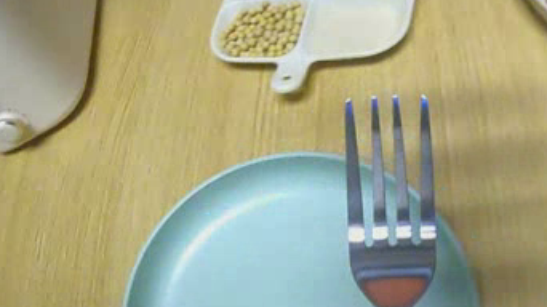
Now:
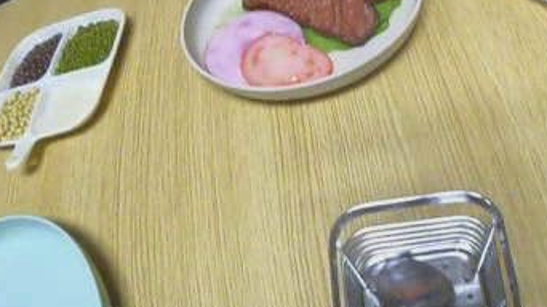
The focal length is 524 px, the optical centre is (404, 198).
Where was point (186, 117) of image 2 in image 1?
[525, 68]
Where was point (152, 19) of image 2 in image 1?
out of view
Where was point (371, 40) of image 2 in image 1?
out of view
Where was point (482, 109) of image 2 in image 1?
out of view
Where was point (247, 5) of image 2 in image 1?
out of view
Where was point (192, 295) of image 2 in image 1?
out of view
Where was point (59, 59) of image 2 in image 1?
out of view
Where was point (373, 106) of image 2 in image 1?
out of view
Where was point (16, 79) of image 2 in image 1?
out of view
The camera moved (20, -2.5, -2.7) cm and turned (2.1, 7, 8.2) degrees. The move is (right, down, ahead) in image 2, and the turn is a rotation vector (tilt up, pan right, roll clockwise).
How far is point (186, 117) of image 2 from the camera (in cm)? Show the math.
Same point in image 1: (525, 68)
Lens distortion: too large to triangulate
Estimated depth: about 38.8 cm
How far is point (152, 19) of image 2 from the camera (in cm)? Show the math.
Same point in image 1: out of view, so can't triangulate
Estimated depth: about 45.5 cm
